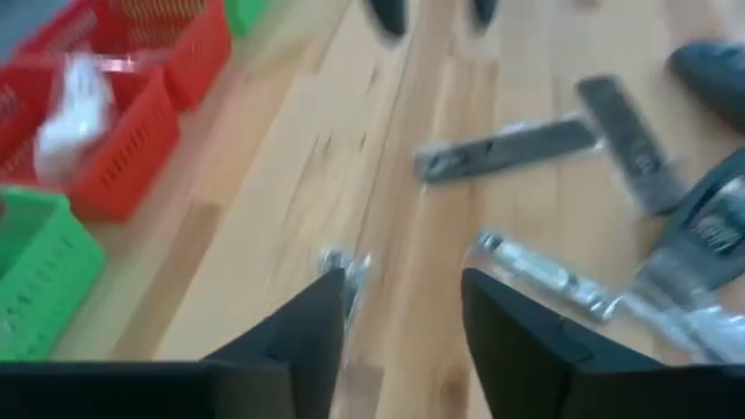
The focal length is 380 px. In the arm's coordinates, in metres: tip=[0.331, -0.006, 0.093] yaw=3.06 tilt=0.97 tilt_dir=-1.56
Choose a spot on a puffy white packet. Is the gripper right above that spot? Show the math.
Puffy white packet: at (76, 126)
Going straight down, the gripper lands at: (421, 366)
Gap right in the picture ~ -0.219 m
Gap up in the picture ~ 0.144 m
Picture right, in the arm's axes = (cos(yaw), sin(yaw)) = (cos(3.06), sin(3.06)) = (-0.997, 0.082)
Picture up, in the arm's axes = (-sin(yaw), cos(yaw)) = (-0.082, -0.997)
Move = gap right * picture right + gap up * picture up = -0.219 * (-0.997, 0.082) + 0.144 * (-0.082, -0.997) = (0.207, -0.162) m
Target = tip + move = (0.331, -0.006) + (0.207, -0.162) = (0.538, -0.168) m
Distance to move = sqrt(0.207**2 + (-0.162)**2) = 0.263 m
Lined up (within 0.02 m)? 0.263 >= 0.02, so no
